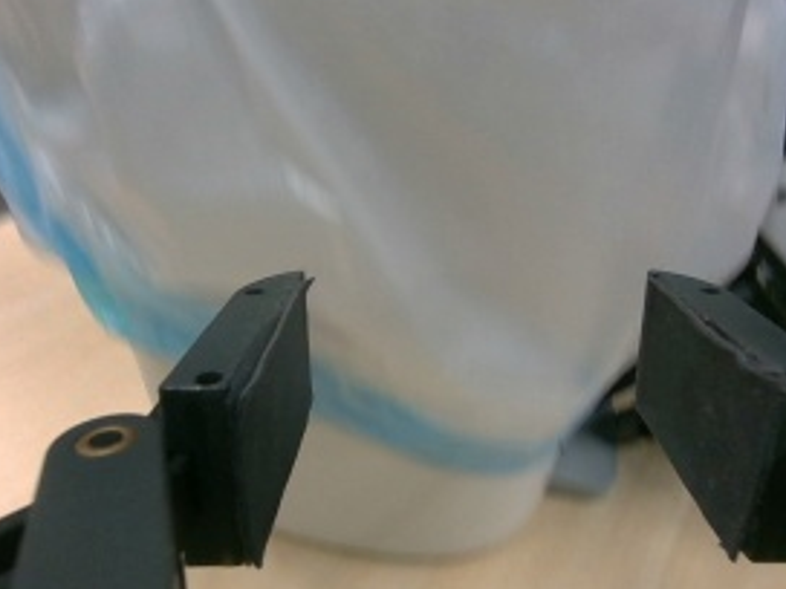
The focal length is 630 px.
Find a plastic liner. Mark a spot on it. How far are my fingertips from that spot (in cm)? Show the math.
Where the fingertips would meet: at (481, 313), depth ≈ 11.4 cm
Plastic liner: at (394, 142), depth ≈ 14.0 cm
Forward = object depth - fingertip depth = 14.0 - 11.4 = 2.6 cm
Right of the fingertips ≈ -1.7 cm
Down from the fingertips ≈ -3.6 cm
Total distance = √(forward² + right² + down²) = √(2.6² + (-1.7)² + (-3.6)²) = 4.8 cm
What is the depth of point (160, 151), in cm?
13.8
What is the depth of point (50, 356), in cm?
34.6
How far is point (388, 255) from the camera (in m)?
0.150
